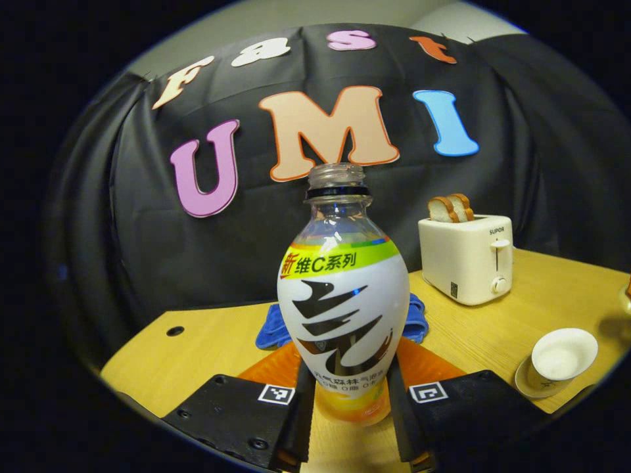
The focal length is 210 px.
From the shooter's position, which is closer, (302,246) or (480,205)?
(302,246)

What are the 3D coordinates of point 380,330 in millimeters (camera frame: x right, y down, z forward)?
(25, 43, 73)

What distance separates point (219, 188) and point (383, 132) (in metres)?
0.549

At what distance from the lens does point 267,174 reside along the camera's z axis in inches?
23.32

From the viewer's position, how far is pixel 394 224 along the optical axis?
59.0cm

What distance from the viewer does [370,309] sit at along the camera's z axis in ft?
0.230

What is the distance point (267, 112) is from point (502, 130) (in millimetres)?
847

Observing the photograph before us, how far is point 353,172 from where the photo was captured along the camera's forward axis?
0.291 feet

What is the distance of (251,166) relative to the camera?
595mm

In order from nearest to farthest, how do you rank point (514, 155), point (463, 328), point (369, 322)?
point (369, 322) < point (463, 328) < point (514, 155)

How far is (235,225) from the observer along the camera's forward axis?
0.628 m

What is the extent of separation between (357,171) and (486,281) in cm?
33.0

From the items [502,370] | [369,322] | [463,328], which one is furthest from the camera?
[463,328]

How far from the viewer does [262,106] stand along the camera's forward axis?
55.5 cm

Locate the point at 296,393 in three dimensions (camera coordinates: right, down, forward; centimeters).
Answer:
(-1.3, 7.7, 6.8)

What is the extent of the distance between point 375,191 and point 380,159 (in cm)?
11.3

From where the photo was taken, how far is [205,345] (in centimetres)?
31.3

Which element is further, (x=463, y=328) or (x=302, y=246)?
(x=463, y=328)

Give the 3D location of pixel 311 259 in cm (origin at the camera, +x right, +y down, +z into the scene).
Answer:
(-0.2, 0.9, 7.7)

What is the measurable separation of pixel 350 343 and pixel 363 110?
2.266ft

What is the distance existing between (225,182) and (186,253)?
1.031 feet

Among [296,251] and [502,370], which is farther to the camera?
[502,370]

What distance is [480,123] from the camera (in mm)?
478
